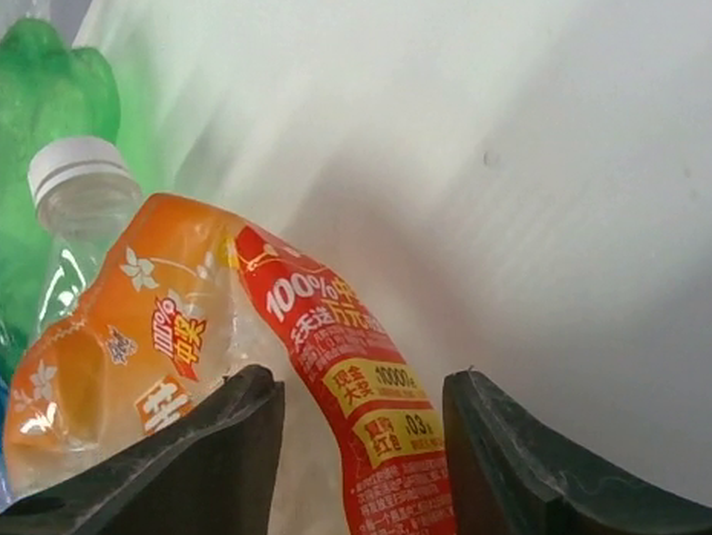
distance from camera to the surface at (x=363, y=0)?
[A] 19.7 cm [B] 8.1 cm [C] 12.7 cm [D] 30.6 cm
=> A
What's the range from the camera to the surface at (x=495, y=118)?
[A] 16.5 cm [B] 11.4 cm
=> A
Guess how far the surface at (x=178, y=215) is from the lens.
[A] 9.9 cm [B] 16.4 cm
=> B
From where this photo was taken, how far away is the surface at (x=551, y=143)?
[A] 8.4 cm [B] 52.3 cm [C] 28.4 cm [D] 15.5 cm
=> D
